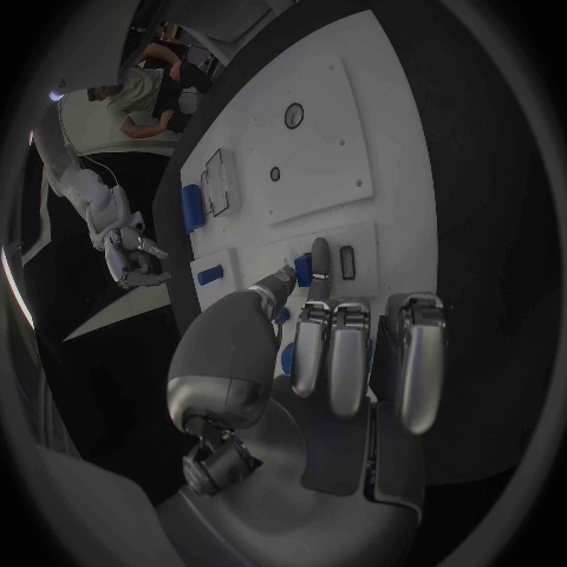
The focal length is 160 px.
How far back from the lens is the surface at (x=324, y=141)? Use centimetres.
Around 11.4 centimetres
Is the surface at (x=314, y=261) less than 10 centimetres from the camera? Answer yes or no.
No
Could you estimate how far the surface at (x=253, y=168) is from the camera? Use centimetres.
Around 17.0 centimetres
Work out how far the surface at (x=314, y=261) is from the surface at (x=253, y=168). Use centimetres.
Around 12.0 centimetres
